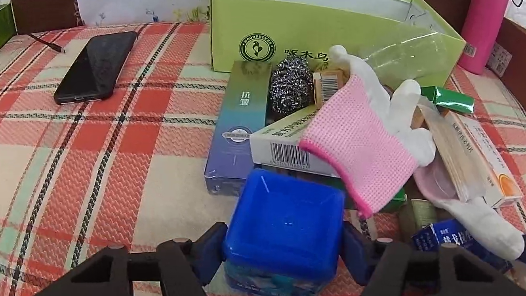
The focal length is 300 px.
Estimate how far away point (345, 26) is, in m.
0.26
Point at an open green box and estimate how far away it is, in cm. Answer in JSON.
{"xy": [326, 18], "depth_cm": 25.4}
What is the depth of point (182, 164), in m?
0.22
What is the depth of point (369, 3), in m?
0.38
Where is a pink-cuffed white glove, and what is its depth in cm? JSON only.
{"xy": [357, 145], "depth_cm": 15.6}
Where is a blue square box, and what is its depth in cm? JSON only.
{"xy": [285, 216], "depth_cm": 14.0}
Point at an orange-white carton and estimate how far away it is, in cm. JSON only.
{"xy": [485, 157], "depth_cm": 24.0}
